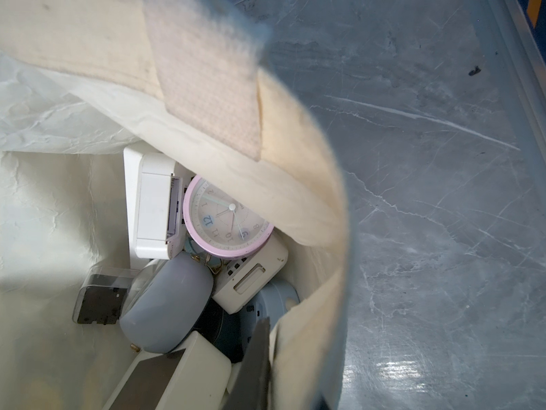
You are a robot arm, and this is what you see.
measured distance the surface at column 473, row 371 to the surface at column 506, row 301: 0.08 m
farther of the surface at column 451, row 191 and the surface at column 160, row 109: the surface at column 451, row 191
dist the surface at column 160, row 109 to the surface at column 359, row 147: 0.28 m
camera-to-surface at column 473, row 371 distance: 0.25 m
